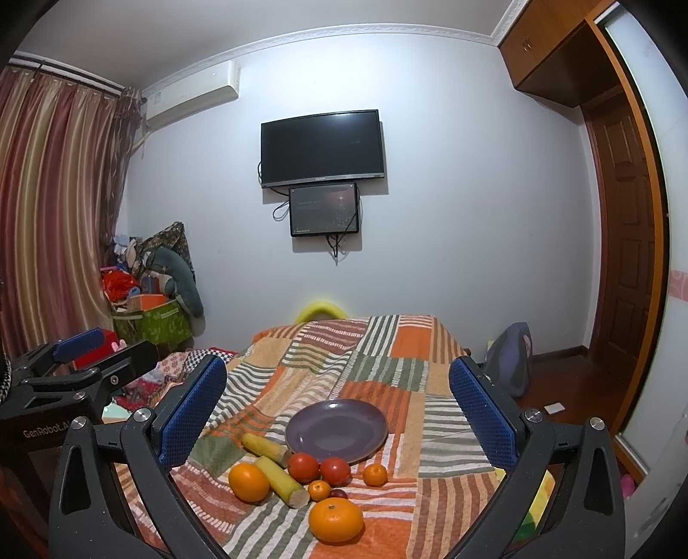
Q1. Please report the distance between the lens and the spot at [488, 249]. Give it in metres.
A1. 1.46 m

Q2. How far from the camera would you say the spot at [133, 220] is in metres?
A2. 1.72 m

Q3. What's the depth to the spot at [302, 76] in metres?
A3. 1.39 m

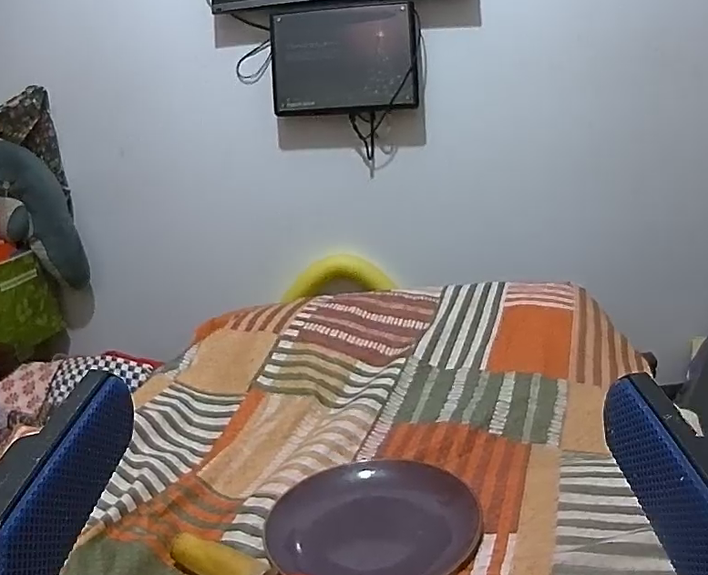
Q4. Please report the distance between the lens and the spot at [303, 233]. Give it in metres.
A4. 1.64 m

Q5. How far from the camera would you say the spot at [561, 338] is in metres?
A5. 0.79 m

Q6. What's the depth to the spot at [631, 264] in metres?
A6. 1.53 m

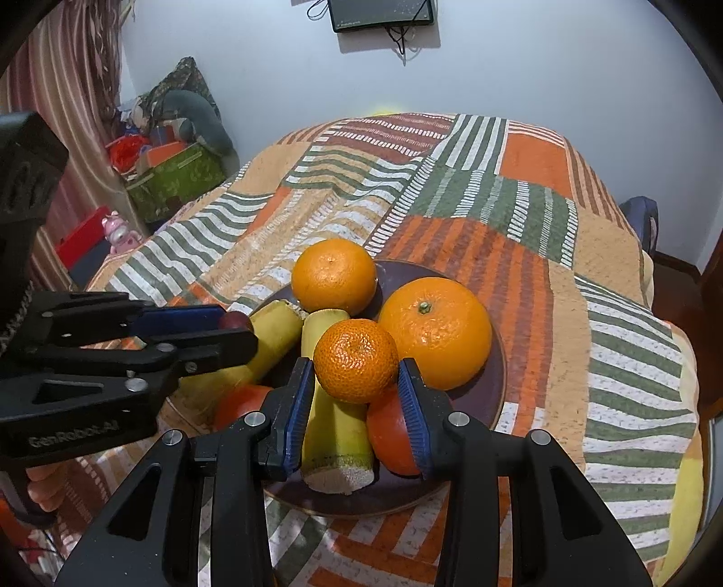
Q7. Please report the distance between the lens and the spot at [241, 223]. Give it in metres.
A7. 0.37 m

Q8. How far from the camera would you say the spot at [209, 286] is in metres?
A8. 0.27 m

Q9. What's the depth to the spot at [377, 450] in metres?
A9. 0.12 m

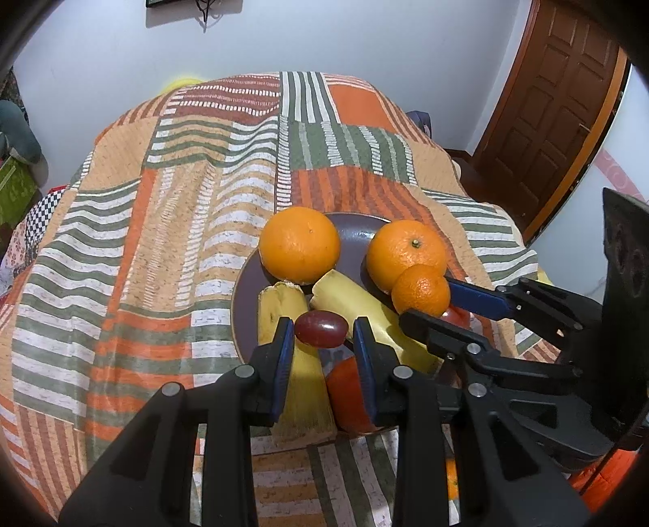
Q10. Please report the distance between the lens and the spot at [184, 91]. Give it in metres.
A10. 0.31 m

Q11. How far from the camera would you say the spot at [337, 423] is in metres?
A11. 0.12 m

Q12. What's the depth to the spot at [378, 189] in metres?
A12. 0.32 m

